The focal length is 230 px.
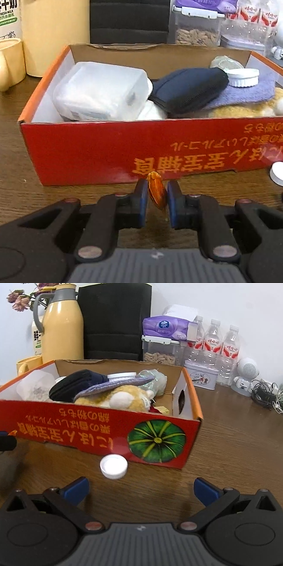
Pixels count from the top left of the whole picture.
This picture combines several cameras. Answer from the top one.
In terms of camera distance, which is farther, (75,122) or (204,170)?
(204,170)

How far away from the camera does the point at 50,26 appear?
34.3 cm

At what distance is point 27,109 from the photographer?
0.170 m

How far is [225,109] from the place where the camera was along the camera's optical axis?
21.4 centimetres

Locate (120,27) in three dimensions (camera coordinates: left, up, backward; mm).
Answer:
(52, 257, -476)

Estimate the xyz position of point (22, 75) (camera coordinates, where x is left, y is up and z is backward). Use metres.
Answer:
(0.231, 0.123, -0.388)

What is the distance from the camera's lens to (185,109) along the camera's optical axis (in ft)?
0.703

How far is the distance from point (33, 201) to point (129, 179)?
0.091 metres

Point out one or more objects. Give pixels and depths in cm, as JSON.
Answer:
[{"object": "red cardboard box", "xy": [191, 150], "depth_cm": 18.8}, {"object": "milk carton", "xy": [3, 11], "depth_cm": 38.3}]

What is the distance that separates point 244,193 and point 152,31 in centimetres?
41.5

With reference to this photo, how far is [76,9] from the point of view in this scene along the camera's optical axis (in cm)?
35.3

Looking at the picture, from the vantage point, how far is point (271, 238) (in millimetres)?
60

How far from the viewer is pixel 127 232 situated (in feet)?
0.559

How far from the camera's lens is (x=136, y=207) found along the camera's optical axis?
0.324 ft

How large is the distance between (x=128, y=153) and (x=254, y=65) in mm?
313

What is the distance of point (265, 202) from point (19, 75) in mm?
435

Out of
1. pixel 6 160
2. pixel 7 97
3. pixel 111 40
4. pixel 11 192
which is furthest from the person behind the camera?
pixel 111 40

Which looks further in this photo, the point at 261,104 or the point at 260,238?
the point at 261,104
